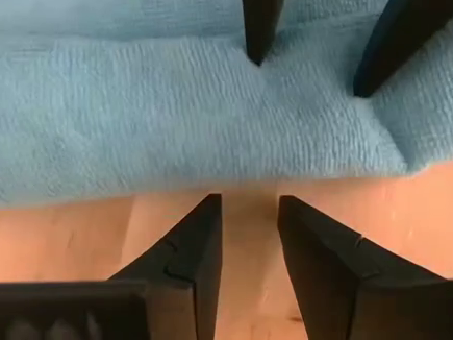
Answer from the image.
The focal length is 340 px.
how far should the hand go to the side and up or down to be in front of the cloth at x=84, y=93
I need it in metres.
0.053 left, 0.038 up
